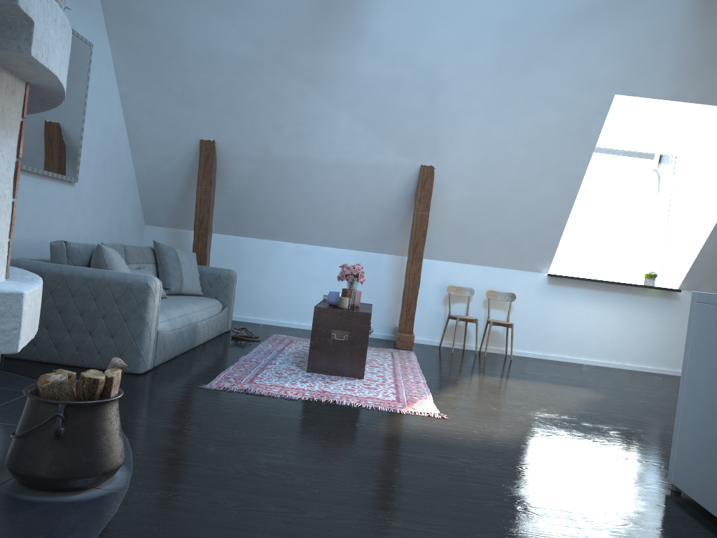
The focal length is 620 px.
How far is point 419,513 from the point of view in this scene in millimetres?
2244

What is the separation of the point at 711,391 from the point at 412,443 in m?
1.36

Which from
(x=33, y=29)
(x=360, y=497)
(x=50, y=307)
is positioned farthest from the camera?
(x=50, y=307)

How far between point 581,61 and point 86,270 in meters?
4.28

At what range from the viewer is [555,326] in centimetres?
694

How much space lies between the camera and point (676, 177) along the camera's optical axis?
7.06 meters

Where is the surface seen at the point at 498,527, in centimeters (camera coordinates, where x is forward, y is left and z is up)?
(220, -50, -92)

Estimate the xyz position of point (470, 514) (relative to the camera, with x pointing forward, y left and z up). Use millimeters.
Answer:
(2293, -415, -906)

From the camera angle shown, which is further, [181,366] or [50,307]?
[181,366]

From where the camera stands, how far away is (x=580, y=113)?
5.64 metres

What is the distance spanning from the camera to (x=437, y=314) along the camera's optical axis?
6971mm

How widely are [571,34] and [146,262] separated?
4103 millimetres

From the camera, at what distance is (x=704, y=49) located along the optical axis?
5.16 metres

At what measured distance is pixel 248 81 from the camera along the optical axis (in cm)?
576

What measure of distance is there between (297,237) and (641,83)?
373cm

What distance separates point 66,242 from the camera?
4141 millimetres

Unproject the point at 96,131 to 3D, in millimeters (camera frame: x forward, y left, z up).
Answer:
(5610, 2369, 1243)

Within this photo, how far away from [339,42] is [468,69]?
1.15 meters

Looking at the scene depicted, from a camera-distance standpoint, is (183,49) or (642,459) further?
(183,49)

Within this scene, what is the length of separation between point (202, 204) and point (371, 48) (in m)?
2.31

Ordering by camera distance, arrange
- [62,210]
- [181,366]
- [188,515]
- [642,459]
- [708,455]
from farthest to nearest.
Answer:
[62,210] → [181,366] → [642,459] → [708,455] → [188,515]

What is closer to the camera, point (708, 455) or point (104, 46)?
point (708, 455)

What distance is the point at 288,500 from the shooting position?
7.29 ft
